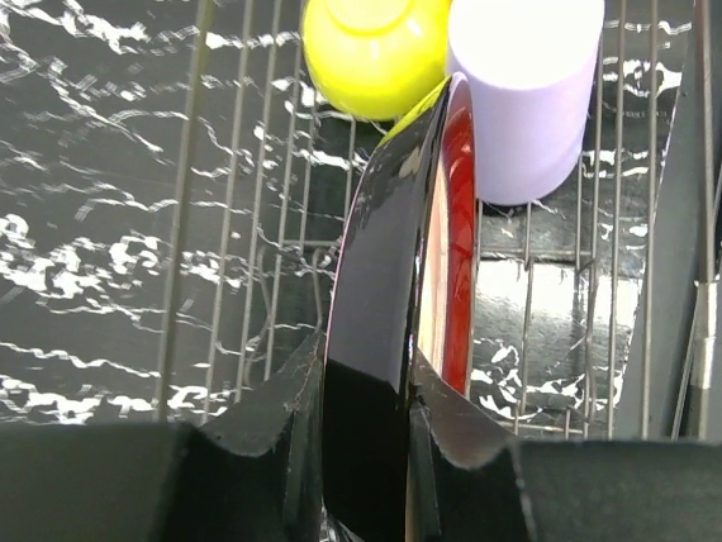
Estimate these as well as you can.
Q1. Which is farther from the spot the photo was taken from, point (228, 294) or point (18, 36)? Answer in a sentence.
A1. Point (18, 36) is deeper.

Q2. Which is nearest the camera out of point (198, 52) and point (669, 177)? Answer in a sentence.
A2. It looks like point (669, 177) is nearer.

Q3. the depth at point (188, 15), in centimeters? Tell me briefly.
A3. About 42.0cm from the camera.

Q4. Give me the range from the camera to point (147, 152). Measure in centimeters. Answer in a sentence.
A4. It's 41.1cm away.

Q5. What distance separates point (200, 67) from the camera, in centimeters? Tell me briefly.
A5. Roughly 40.8cm.

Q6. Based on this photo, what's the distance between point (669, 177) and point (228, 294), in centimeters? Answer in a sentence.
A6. I'd say 32.0cm.

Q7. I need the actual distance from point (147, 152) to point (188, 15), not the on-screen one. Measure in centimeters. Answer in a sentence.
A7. I'd say 12.1cm.

